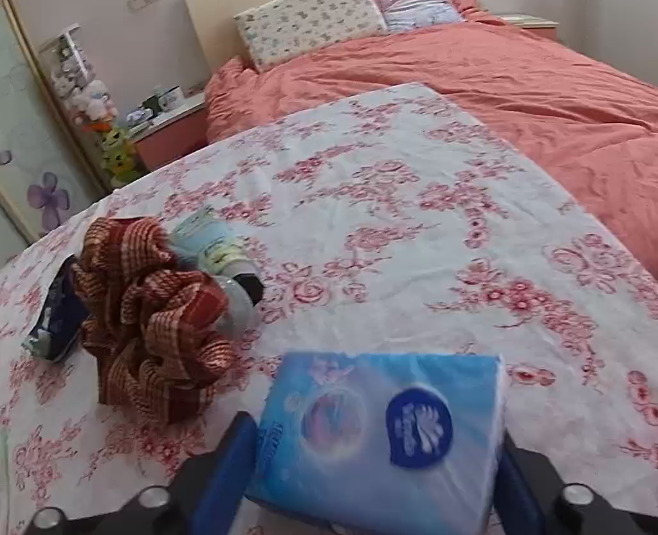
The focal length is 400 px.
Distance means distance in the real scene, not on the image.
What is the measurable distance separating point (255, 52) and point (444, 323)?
187.5 centimetres

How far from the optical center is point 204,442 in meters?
0.139

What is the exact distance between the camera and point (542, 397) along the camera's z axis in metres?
0.116

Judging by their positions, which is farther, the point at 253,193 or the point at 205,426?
the point at 253,193

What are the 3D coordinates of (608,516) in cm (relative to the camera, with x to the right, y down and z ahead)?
(5.5, 4.7, 5.2)

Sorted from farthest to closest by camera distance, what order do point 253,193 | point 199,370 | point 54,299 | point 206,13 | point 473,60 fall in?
point 206,13
point 473,60
point 253,193
point 54,299
point 199,370

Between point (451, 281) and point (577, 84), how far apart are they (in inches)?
45.80

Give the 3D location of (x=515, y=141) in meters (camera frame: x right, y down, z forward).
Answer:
(0.374, -0.273, 0.725)

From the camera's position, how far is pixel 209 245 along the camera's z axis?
200mm

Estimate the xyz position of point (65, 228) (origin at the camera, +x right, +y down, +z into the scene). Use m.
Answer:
(-0.285, -0.052, 0.359)

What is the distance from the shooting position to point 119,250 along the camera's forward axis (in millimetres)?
127

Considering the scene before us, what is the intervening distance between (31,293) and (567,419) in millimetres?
394

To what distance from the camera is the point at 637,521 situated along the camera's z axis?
0.052 metres

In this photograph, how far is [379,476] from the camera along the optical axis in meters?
0.084

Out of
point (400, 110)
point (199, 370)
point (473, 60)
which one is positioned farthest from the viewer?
point (473, 60)

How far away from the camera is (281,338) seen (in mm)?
166

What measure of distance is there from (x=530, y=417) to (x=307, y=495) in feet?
0.254

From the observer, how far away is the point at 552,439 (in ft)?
0.341

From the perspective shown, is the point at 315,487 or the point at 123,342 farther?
the point at 123,342

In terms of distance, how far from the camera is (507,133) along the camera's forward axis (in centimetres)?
76.0

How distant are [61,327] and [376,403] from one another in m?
0.201

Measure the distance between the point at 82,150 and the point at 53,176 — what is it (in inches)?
15.16

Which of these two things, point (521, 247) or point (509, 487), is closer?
point (509, 487)
